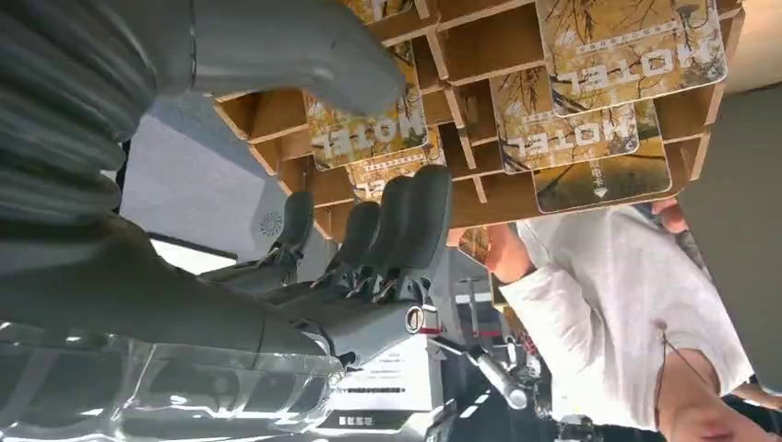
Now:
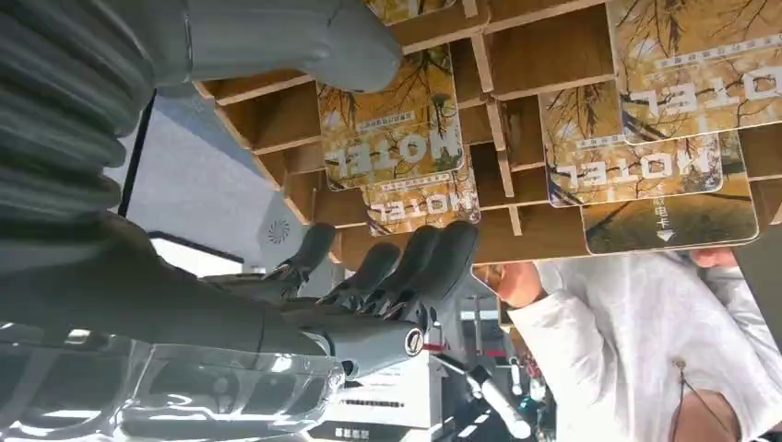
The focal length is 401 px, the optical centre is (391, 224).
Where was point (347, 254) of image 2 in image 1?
[334, 227]
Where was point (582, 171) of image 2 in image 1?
[528, 142]
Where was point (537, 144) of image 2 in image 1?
[490, 121]
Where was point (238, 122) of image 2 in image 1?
[234, 116]
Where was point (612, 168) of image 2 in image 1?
[552, 138]
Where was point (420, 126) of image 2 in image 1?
[390, 111]
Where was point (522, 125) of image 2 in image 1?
[478, 105]
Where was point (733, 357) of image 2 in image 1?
[710, 317]
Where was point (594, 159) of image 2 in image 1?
[537, 131]
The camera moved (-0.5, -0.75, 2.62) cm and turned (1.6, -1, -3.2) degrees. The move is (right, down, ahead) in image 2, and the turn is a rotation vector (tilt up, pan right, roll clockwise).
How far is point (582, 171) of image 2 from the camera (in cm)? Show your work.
Same point in image 1: (528, 142)
Lens distortion: small
Corrected for the turn = (528, 142) rotated by (-1.6, 1, 3.2) degrees = (539, 161)
Disparity in x = 539 - 582 = -43 px
Pixels from centre = 539 - 391 = 148 px
Depth = (focal length × move right - pixels from centre × move ahead) / disparity = (401 × (-0.5) - 148 × 2.62) / (-43) = (-200.5 - 387.76) / (-43) = -588.26 / (-43) = 13.7 cm
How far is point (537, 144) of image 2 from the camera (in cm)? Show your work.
Same point in image 1: (490, 121)
Lens distortion: small
Corrected for the turn = (490, 121) rotated by (-1.6, 1, 3.2) degrees = (502, 138)
Disparity in x = 502 - 537 = -35 px
Pixels from centre = 502 - 391 = 111 px
Depth = (focal length × move right - pixels from centre × move ahead) / disparity = (401 × (-0.5) - 111 × 2.62) / (-35) = (-200.5 - 290.82) / (-35) = -491.32 / (-35) = 14.0 cm
